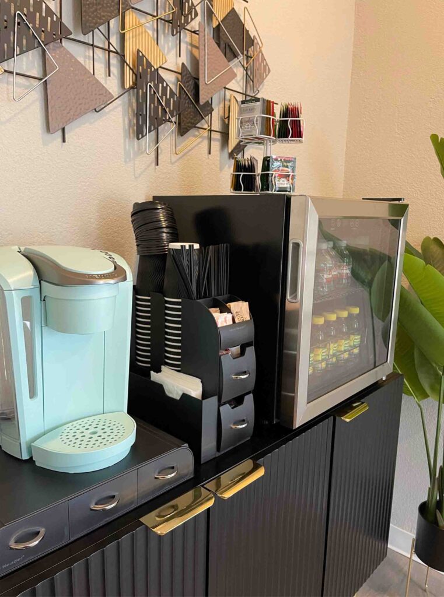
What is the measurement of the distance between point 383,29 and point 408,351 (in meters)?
1.45

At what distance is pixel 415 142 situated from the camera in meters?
2.09

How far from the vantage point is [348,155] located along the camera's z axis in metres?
2.32

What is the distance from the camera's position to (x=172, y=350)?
1.17 meters

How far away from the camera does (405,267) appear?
1633mm

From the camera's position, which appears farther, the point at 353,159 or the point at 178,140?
the point at 353,159

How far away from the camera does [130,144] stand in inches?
55.1

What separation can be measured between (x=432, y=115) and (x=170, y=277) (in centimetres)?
155

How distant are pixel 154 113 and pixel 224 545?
1193 millimetres

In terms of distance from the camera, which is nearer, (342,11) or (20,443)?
(20,443)

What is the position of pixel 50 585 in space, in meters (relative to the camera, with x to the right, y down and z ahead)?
(-0.27, 0.46, 0.75)

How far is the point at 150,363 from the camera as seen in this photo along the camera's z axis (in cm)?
126

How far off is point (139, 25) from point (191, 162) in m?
0.43

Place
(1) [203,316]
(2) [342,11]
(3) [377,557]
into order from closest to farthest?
(1) [203,316] → (3) [377,557] → (2) [342,11]

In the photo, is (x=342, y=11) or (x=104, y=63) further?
(x=342, y=11)

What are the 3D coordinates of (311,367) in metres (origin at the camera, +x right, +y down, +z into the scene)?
(0.26, 0.20, 1.37)

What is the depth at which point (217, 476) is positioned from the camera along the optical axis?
1.04 meters

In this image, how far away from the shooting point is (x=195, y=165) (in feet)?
5.28

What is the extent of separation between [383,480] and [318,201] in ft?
3.75

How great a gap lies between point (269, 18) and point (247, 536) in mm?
1771

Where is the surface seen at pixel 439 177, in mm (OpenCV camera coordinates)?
(947, -527, 2047)

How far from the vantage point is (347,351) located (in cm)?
154

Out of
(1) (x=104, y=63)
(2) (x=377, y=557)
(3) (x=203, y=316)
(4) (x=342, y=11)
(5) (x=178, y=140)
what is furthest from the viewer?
(4) (x=342, y=11)
